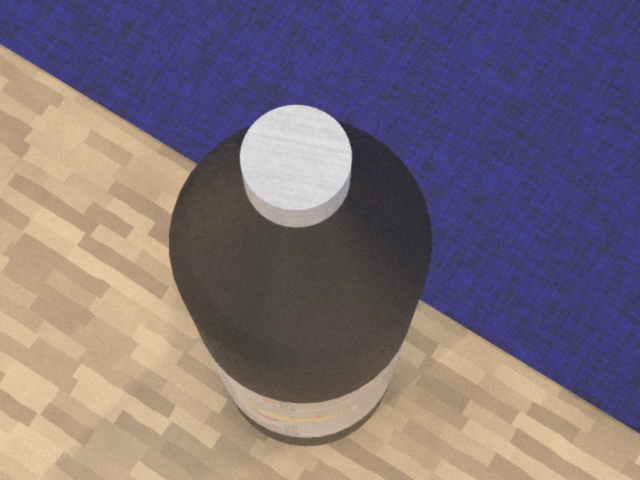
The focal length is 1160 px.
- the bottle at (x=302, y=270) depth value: 34.1 cm
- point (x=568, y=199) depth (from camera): 156.1 cm
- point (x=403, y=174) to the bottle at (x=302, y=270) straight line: 6.2 cm
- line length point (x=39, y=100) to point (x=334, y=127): 37.7 cm
